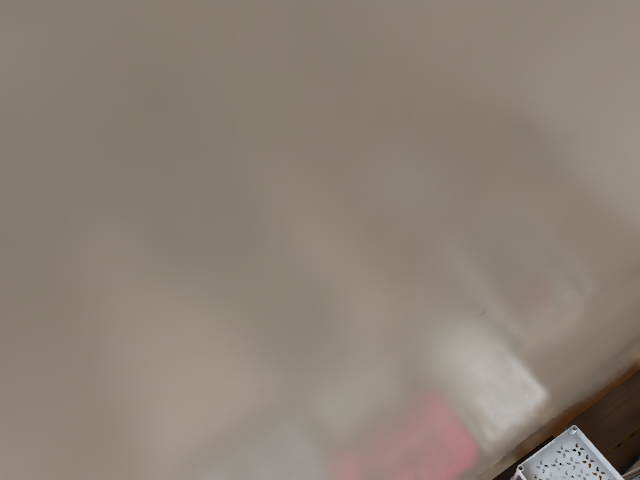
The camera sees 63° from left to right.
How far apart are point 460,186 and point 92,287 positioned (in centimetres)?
18.1

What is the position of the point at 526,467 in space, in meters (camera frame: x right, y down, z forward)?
(0.548, 0.603, 1.373)

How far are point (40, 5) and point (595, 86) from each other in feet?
0.849

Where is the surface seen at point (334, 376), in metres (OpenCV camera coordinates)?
(0.010, 0.095, 0.360)

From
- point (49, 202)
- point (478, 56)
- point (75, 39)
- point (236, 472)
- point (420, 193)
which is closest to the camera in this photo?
point (75, 39)

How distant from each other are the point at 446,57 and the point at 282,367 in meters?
0.195

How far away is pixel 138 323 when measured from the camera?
0.684ft

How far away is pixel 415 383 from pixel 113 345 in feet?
1.086

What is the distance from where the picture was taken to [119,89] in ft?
0.450

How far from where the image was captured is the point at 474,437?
2.979 ft

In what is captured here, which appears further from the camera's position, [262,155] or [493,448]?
[493,448]

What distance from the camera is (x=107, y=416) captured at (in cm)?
24.4

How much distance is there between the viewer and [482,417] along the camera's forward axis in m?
0.806

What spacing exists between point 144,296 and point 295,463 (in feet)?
1.027

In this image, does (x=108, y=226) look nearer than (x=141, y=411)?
Yes

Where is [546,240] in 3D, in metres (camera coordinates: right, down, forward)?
(0.173, 0.000, 0.395)

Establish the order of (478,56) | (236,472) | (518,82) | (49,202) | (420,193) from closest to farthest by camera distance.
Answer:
(49,202)
(478,56)
(518,82)
(420,193)
(236,472)

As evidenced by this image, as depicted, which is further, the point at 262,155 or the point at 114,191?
the point at 262,155

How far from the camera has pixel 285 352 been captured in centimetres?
29.5

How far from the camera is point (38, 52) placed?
4.76 inches

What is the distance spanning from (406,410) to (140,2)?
0.485m

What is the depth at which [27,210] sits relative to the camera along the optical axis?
5.82 inches

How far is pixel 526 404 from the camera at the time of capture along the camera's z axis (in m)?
0.963
